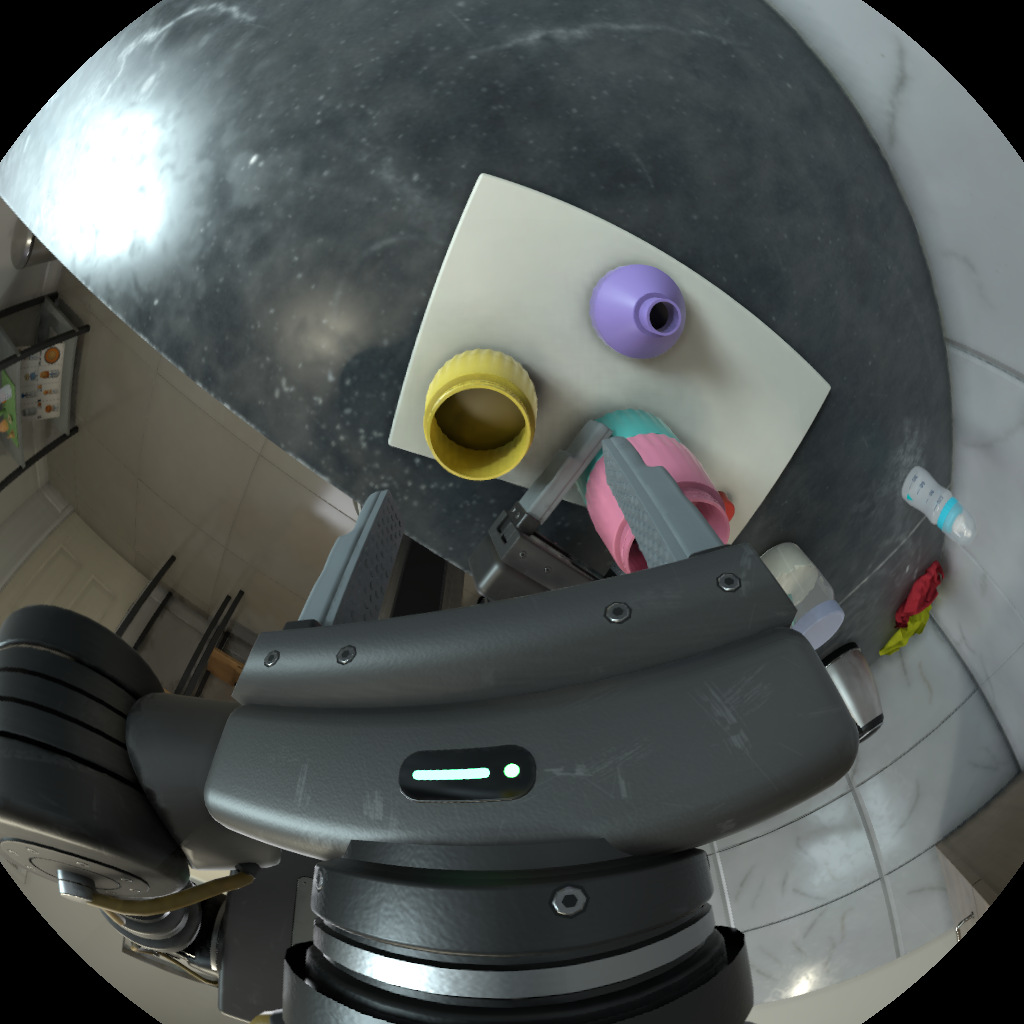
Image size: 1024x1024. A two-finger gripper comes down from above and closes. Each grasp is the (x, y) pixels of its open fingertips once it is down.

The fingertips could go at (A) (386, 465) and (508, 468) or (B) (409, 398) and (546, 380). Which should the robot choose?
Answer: B

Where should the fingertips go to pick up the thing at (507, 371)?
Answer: [[410, 405], [549, 420]]

